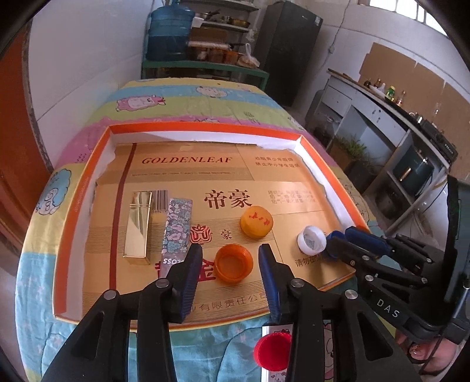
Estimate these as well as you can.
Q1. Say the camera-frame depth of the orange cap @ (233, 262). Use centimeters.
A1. 14.0 centimeters.

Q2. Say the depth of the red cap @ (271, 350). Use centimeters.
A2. 8.7 centimeters.

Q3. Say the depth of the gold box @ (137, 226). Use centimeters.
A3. 12.6 centimeters.

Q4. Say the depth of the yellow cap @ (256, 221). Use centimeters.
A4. 16.1 centimeters.

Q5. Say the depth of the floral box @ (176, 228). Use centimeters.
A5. 13.1 centimeters.

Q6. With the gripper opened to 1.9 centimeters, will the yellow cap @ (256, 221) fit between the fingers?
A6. No.

